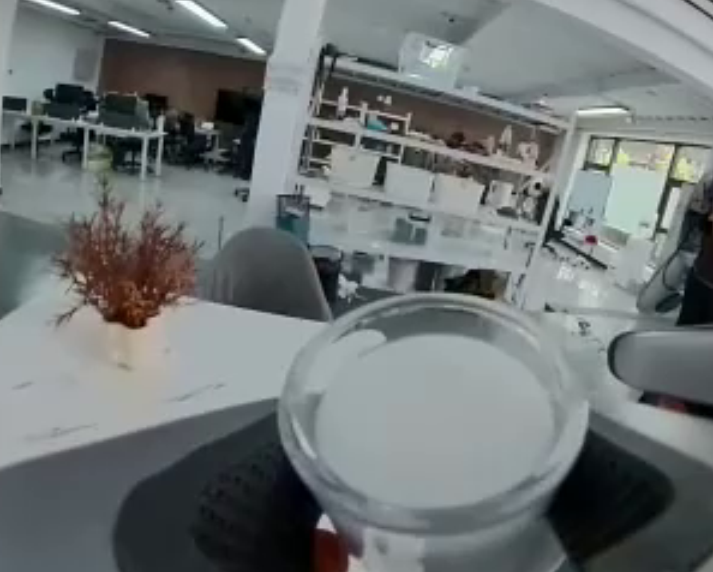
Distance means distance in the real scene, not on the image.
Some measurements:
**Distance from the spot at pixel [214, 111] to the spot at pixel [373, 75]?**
Approximately 16.1 ft

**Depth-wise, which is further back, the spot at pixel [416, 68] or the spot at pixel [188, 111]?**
The spot at pixel [188, 111]

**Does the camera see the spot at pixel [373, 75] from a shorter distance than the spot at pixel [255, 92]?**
Yes

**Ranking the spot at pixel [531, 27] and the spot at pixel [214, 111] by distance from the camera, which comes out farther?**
The spot at pixel [214, 111]

